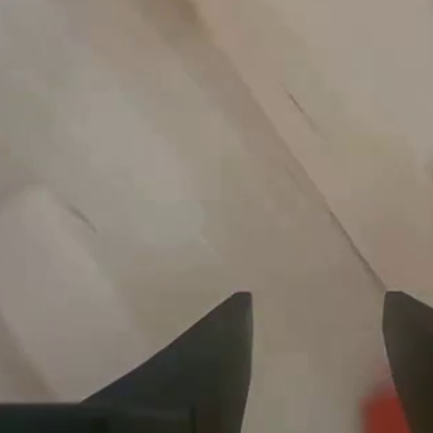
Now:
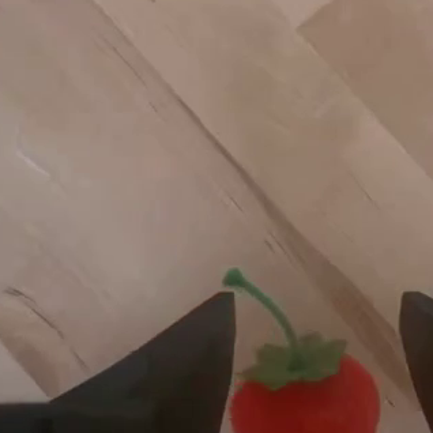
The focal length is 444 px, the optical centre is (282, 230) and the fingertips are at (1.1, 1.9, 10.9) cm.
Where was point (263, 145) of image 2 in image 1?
[394, 258]
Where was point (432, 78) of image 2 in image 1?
out of view
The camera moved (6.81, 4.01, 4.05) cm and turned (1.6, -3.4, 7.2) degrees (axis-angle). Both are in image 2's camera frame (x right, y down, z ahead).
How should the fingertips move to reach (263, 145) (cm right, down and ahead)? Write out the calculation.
In image 1: (394, 258)
Lens distortion: small
With the camera's turn undone = (394, 258) rotated by (-1.6, 3.4, -7.2) degrees = (426, 255)
Shift in x = 426 - 263 = 163 px
Pixels from centre = 426 - 282 = 144 px
Depth = (focal length · move right - pixels from centre · move ahead) / shift = (444 · 6.81 - 144 · 4.05) / 163 = (3023.64 - 583.2) / 163 = 2440.44 / 163 = 15.0 cm
Right of the camera = (x - centre x) · depth / focal length = (263 - 282) · 15.0 / 444 = -0.6 cm
Down from the camera = (y - centre y) · depth / focal length = (145 - 230) · 15.0 / 444 = -2.9 cm
Offset = (right, down, depth) - fingertips = (-0.6, -2.9, 15.0) - (1.1, 1.9, 10.9) = (-1.7, -4.8, 4.1) cm
Is that point where the fingertips would close? no
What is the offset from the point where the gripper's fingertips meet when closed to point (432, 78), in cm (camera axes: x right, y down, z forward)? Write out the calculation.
In image 1: out of view, so can't triangulate
Depth by eye ≈ 15.6 cm
Right of the camera = (x - centre x) · depth / focal length = (432 - 282) · 15.6 / 444 = 5.3 cm
Down from the camera = (y - centre y) · depth / focal length = (78 - 230) · 15.6 / 444 = -5.3 cm
Offset = (right, down, depth) - fingertips = (5.3, -5.3, 15.6) - (1.1, 1.9, 10.9) = (4.2, -7.2, 4.7) cm
Is that point where the fingertips would close? no
